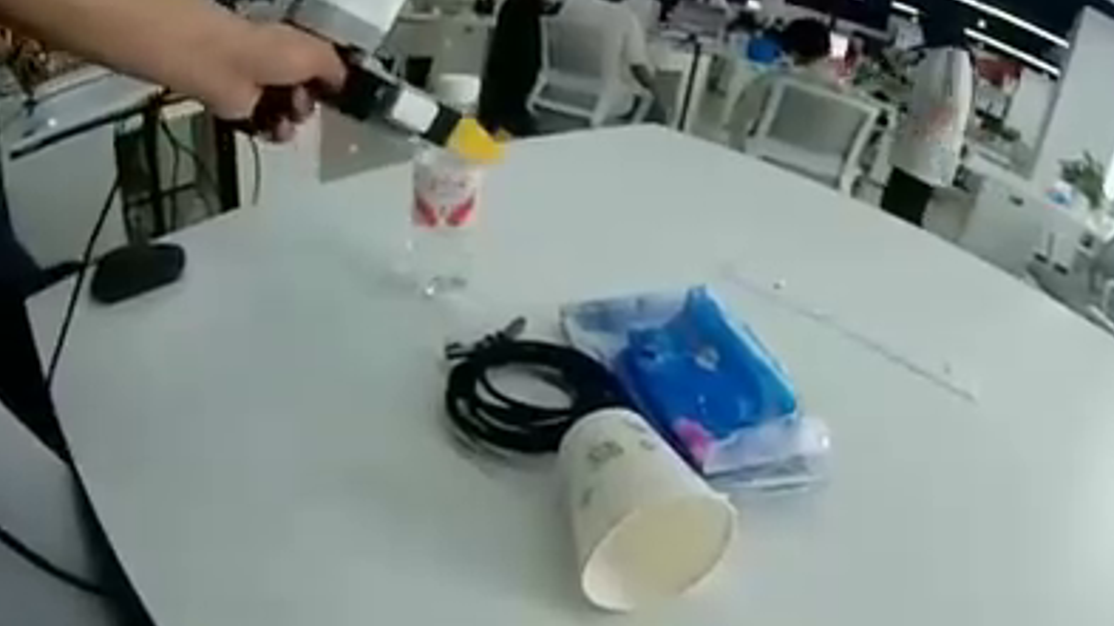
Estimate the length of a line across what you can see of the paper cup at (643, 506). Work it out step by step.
Physical size: about 6.6 cm
Opposite edges: (570, 519), (718, 493)
Apparent size = sqrt((718 - 570)^2 + (519 - 493)^2) = 150 px
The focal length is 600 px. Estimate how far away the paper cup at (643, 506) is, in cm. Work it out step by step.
Depth = focal length * physical size / apparent size = 600 * 6.6 / 150 = 26.4 cm
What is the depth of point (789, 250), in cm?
70.2
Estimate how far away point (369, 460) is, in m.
0.319
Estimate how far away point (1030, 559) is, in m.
0.343
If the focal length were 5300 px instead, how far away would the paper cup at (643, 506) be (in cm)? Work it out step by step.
Depth = focal length * physical size / apparent size = 5300 * 6.6 / 150 = 233.2 cm
